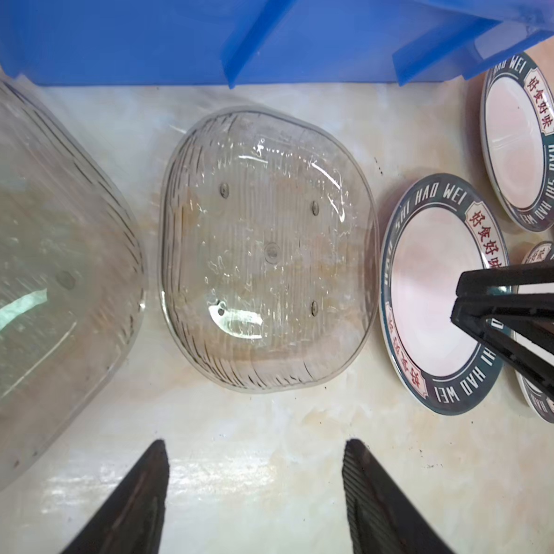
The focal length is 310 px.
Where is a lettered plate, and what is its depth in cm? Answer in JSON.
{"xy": [443, 240], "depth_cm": 27.4}
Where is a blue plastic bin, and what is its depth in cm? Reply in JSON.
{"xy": [78, 41], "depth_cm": 12.0}
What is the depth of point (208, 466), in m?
0.17
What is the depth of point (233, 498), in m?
0.17
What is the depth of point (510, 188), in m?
0.33
